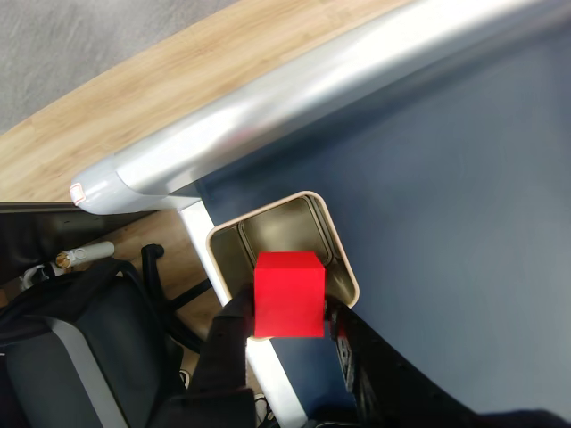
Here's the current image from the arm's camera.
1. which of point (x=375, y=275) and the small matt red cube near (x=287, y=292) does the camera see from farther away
point (x=375, y=275)
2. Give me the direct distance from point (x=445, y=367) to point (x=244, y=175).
around 28.4cm
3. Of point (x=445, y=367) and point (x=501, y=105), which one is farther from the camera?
point (x=445, y=367)
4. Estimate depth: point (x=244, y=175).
around 18.9cm
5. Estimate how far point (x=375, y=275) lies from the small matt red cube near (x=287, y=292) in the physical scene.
around 12.7cm
